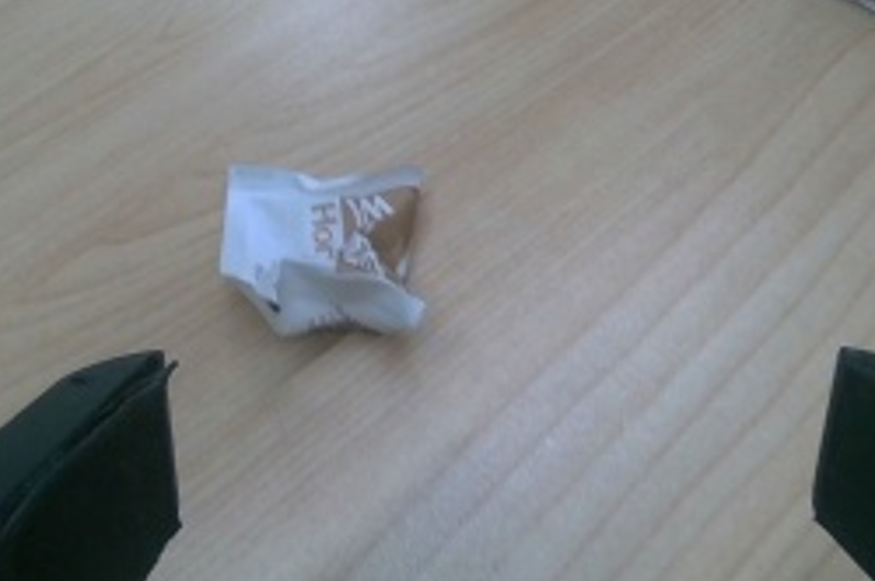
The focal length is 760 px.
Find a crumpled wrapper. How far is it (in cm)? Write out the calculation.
Position in the image: (327, 246)
Edges: (222, 250), (407, 250)
Apparent size = 407 − 222 = 185 px
True size ≈ 4.3 cm
Distance = focal length × true size / apparent size = 760 × 4.3 / 185 = 17.7 cm
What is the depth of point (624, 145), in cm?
19.5
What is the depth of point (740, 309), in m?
0.17
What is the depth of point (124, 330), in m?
0.18
